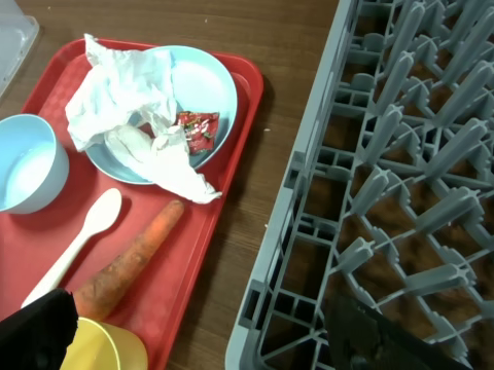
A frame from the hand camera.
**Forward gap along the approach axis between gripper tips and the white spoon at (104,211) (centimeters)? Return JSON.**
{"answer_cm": 23.6}

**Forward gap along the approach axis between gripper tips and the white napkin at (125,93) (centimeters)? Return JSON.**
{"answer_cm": 31.9}

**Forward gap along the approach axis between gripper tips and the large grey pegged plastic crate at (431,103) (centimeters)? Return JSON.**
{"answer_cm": 25.6}

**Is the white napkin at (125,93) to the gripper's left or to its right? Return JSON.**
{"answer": "left"}

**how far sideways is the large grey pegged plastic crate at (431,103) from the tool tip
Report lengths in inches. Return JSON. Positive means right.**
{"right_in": 8.9}

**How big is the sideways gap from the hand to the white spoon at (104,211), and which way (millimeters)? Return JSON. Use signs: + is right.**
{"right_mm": -101}

